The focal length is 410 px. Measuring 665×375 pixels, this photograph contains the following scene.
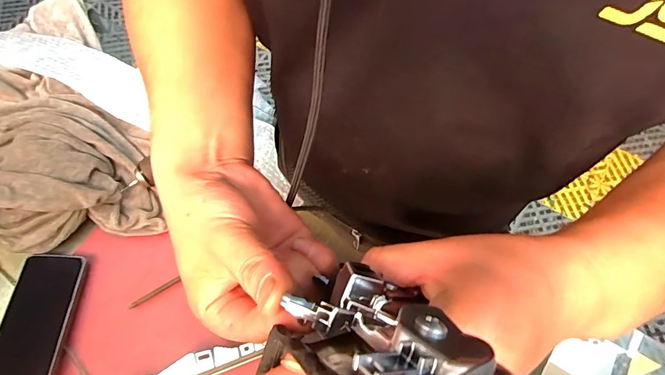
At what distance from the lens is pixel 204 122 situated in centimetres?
27.9

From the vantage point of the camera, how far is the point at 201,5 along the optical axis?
0.991 feet

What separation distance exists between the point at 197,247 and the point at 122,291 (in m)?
0.389

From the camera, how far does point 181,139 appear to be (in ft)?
0.893

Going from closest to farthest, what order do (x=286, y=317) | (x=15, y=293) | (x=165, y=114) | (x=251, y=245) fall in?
(x=286, y=317)
(x=251, y=245)
(x=165, y=114)
(x=15, y=293)

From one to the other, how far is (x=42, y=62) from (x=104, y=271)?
13.42 inches

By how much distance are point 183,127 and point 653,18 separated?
0.250 meters

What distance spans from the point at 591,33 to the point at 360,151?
17.5 centimetres

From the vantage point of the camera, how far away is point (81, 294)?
52.3cm

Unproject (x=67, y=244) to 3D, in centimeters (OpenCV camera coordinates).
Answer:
(-37.0, 8.0, 55.6)

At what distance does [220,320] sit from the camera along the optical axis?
0.222 metres

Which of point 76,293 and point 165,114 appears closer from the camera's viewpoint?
point 165,114

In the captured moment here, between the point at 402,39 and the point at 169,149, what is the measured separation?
16.4cm

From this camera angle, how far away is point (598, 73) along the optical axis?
0.620ft

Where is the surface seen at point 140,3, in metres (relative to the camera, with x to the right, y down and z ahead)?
(-0.145, -0.139, 0.307)

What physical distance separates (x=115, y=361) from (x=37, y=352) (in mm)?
87

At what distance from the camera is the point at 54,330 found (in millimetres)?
491

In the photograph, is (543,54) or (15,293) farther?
(15,293)

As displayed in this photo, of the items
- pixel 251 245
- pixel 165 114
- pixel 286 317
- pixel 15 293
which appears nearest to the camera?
pixel 286 317

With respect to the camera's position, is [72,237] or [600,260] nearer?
[600,260]

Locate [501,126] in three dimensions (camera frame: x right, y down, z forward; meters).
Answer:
(0.099, -0.035, 0.247)

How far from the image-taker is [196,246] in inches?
8.98

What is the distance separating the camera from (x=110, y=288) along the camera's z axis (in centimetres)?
54.0
